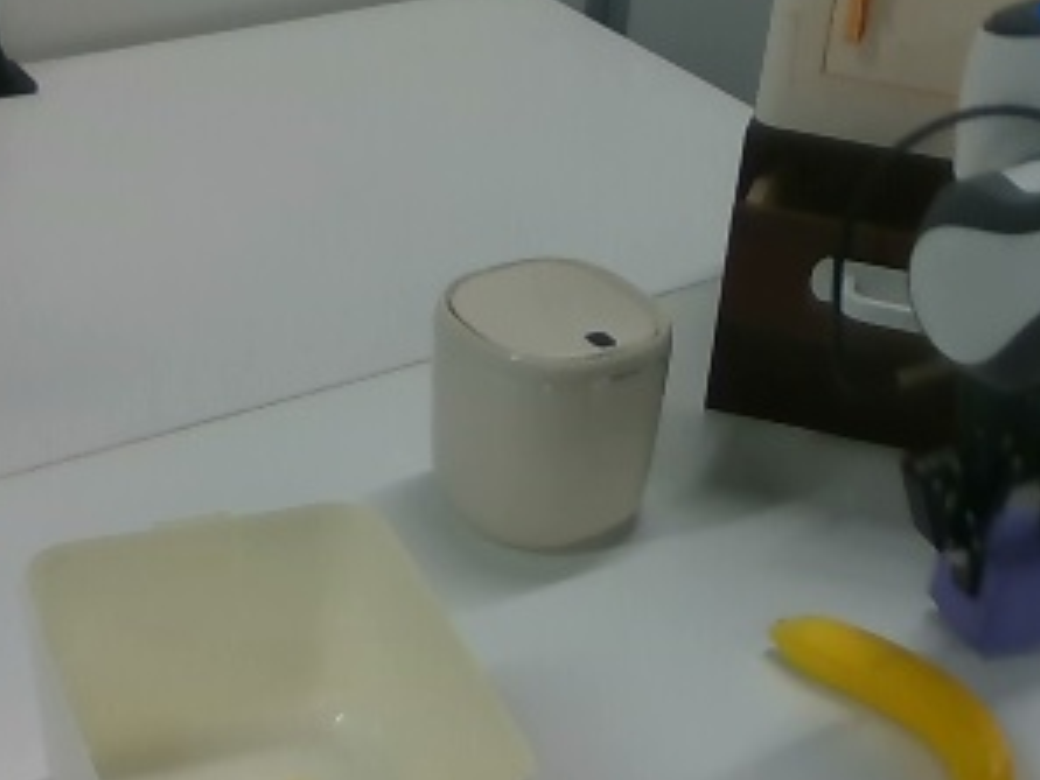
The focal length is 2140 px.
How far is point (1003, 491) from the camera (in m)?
1.188
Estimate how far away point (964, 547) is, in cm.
121.3
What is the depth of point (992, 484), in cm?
118.8
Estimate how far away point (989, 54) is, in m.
1.032
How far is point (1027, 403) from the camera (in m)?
1.136
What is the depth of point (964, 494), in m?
1.210
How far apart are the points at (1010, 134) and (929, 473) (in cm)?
20.9
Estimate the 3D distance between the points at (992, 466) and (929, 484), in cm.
4.0
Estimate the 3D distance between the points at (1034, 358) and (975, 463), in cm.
22.1
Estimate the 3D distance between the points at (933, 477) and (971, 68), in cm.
23.2
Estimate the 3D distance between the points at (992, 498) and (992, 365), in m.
0.224
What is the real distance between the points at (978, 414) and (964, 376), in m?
0.022
